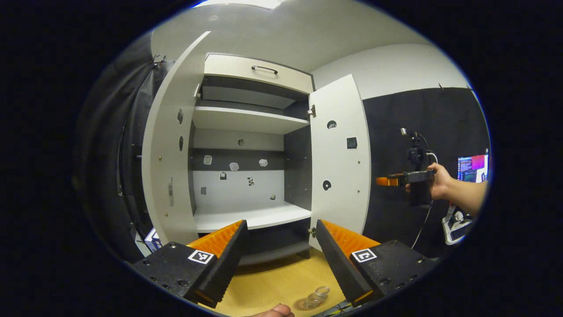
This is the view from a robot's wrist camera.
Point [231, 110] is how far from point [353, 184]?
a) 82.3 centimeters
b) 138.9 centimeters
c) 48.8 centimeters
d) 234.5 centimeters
c) 48.8 centimeters
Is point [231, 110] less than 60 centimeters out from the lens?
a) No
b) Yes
b) Yes
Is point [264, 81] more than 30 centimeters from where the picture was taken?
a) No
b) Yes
b) Yes
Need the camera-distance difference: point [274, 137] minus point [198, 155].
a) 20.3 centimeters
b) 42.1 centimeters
a) 20.3 centimeters
